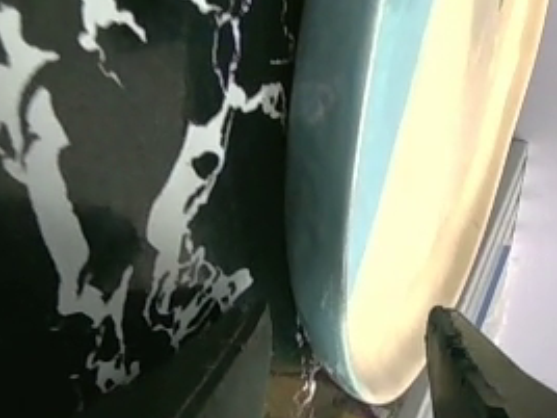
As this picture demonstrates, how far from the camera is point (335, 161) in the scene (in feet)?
0.463

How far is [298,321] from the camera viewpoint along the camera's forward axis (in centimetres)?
17.5

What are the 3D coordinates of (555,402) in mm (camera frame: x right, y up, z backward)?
(34, -23, -95)

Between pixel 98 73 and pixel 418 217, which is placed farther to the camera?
pixel 418 217

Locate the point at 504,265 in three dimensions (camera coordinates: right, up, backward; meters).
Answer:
(0.148, -0.037, -0.522)

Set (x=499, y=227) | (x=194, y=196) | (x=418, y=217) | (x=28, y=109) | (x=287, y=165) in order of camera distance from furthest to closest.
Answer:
(x=499, y=227) > (x=418, y=217) > (x=287, y=165) > (x=194, y=196) > (x=28, y=109)

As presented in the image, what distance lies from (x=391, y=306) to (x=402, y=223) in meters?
0.026

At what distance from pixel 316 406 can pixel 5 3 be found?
156 millimetres

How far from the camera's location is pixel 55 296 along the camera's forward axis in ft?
0.319

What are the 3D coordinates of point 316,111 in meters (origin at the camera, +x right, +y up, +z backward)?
(0.007, 0.017, -0.140)

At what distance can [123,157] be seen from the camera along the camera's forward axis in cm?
10.2

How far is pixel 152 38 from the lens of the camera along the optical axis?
102 mm

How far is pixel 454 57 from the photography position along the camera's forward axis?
23.2 cm

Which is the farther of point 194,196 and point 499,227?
point 499,227

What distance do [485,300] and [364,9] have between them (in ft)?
1.227

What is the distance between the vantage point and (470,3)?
23.1 centimetres

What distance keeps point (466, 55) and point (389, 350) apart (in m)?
0.091

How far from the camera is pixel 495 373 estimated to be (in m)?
0.106

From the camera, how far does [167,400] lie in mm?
98

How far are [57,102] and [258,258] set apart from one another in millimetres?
68

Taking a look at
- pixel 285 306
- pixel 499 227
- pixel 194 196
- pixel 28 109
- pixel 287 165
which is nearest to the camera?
pixel 28 109
